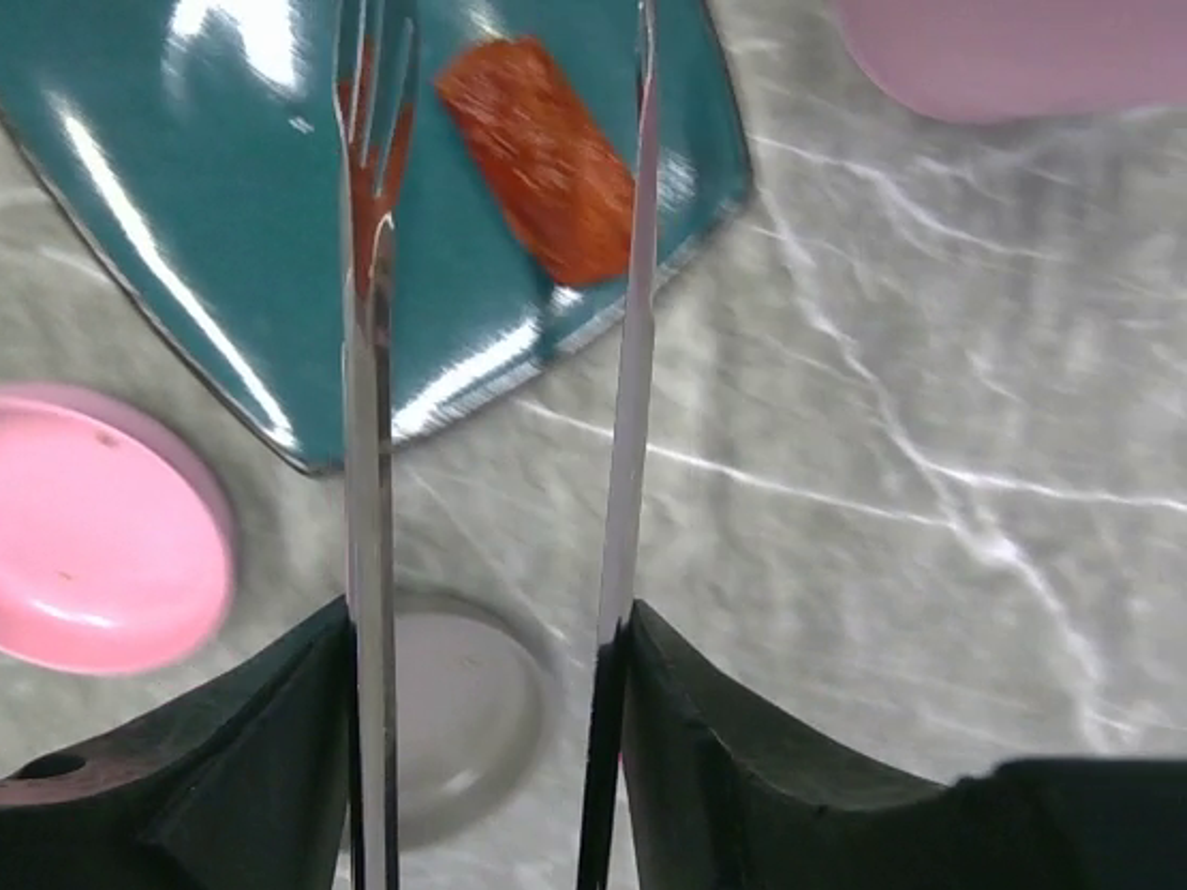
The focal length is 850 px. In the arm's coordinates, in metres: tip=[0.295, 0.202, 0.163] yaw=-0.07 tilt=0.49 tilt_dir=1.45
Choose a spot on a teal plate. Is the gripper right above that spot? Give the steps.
Teal plate: pixel (176, 123)
Going straight down, the gripper lands at: (494, 395)
Gap right in the picture ≈ -0.091 m
Gap up in the picture ≈ 0.086 m
Picture right, in the arm's axes = (cos(yaw), sin(yaw)) = (cos(-0.07), sin(-0.07)) = (0.998, -0.070)
Picture up, in the arm's axes = (-sin(yaw), cos(yaw)) = (0.070, 0.998)
Move = gap right × picture right + gap up × picture up = -0.091 × (0.998, -0.070) + 0.086 × (0.070, 0.998) = (-0.085, 0.092) m
Goal = tip + move = (0.295, 0.202) + (-0.085, 0.092) = (0.210, 0.294) m
Distance to move = √((-0.085)² + 0.092²) = 0.125 m
Lined up (within 0.02 m)? 0.125 ≥ 0.02, so no
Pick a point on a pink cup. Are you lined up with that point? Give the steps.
Pink cup: pixel (952, 58)
Going straight down, the gripper lands at: (494, 395)
Gap right in the picture ≈ 0.115 m
Gap up in the picture ≈ 0.099 m
Picture right, in the arm's axes = (cos(yaw), sin(yaw)) = (cos(-0.07), sin(-0.07)) = (0.998, -0.070)
Picture up, in the arm's axes = (-sin(yaw), cos(yaw)) = (0.070, 0.998)
Move = gap right × picture right + gap up × picture up = 0.115 × (0.998, -0.070) + 0.099 × (0.070, 0.998) = (0.122, 0.091) m
Goal = tip + move = (0.295, 0.202) + (0.122, 0.091) = (0.417, 0.293) m
Distance to move = √(0.122² + 0.091²) = 0.152 m
Lined up (within 0.02 m)? 0.152 ≥ 0.02, so no
